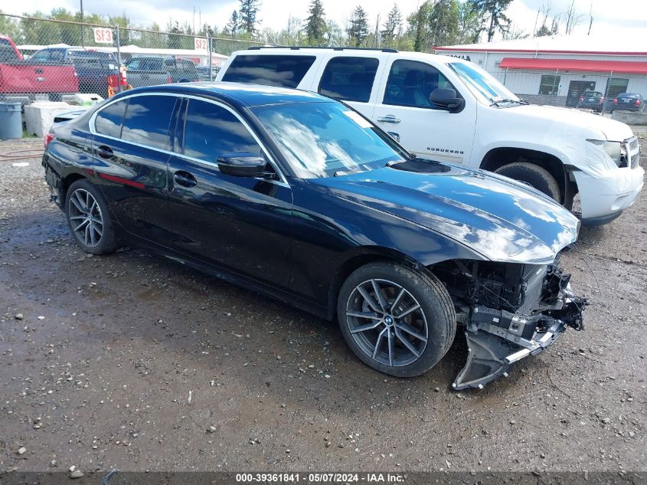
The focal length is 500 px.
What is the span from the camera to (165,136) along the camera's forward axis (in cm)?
419

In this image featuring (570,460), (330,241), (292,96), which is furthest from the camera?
(292,96)

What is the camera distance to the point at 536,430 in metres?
2.85

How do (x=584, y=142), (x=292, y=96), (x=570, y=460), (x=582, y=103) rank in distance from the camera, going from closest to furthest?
(x=570, y=460)
(x=292, y=96)
(x=584, y=142)
(x=582, y=103)

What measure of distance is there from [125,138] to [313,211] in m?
2.19

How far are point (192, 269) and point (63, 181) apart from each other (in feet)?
5.92

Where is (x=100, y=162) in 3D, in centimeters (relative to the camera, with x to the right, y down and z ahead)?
(-206, -73, 462)

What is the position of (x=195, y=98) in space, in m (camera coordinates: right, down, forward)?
(-1.05, -1.18, 4.11)

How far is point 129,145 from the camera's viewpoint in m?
4.40

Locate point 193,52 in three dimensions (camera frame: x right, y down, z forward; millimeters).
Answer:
(-9163, -13367, 35281)

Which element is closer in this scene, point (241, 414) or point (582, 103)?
point (241, 414)

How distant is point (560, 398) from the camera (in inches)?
123

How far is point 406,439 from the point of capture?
108 inches

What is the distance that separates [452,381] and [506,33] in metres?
72.6

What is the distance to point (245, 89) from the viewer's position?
4.28 meters

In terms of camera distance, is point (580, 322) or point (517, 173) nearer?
point (580, 322)

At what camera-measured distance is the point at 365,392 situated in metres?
3.12

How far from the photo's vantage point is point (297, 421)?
286cm

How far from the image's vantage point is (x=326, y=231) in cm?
328

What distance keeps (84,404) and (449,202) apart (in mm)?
2561

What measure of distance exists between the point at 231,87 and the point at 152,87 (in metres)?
0.75

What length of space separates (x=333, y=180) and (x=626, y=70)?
36111 millimetres

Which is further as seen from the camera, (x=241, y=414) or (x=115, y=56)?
(x=115, y=56)
